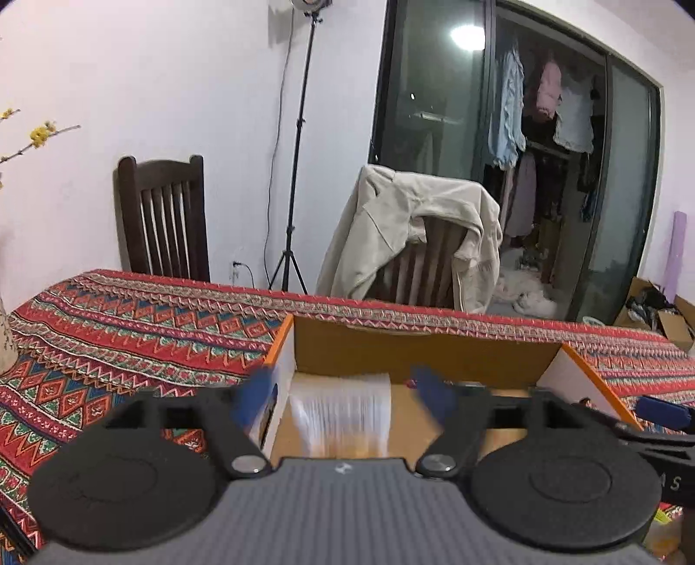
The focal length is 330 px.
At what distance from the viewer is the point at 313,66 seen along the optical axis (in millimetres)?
1395

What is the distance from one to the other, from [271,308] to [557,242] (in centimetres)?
387.7

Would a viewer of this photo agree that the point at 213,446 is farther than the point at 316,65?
No

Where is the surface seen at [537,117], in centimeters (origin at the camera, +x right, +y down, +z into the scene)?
(162.6, -144.6, 210.2)

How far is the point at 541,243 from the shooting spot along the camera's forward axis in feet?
11.109

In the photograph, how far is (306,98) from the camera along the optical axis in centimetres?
145.4

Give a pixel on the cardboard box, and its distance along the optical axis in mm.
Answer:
(425, 351), 332 mm

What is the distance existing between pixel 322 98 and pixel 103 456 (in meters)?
1.764

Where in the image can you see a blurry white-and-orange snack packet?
[344, 413]

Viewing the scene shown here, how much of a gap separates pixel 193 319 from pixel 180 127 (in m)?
0.686

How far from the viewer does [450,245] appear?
41.45 inches

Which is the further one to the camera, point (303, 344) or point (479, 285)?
point (479, 285)

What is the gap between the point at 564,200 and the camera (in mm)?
3165

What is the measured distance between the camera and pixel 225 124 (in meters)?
1.056

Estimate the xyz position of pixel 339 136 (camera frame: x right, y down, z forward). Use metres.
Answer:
(-0.029, -0.808, 1.587)

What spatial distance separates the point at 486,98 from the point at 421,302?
139.5 centimetres

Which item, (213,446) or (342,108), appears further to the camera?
(342,108)

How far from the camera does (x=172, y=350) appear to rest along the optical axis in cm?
34.5

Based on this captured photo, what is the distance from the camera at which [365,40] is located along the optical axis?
140.5cm
